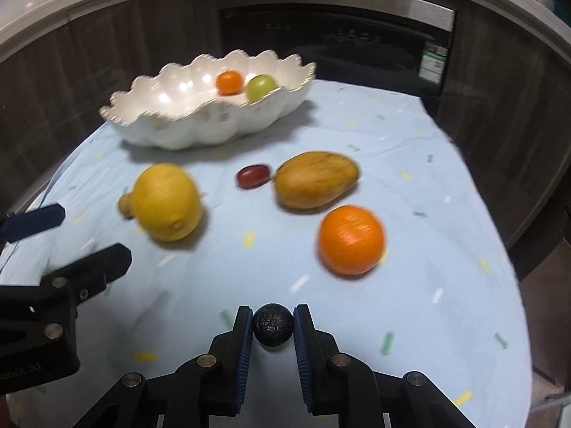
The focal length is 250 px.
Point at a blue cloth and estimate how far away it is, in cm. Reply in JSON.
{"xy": [431, 211], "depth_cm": 18.5}
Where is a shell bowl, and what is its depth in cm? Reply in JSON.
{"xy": [195, 130], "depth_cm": 20.9}
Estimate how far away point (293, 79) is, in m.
0.294
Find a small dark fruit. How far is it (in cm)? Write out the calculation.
Position in the image: (273, 326)
Endpoints: (273, 303), (273, 347)
Size in pixels = 347 − 303 = 44 px
True size ≈ 2.1 cm
Depth = focal length × true size / size in pixels = 250 × 2.1 / 44 = 11.9 cm
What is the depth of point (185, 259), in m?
0.170
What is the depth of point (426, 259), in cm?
15.7
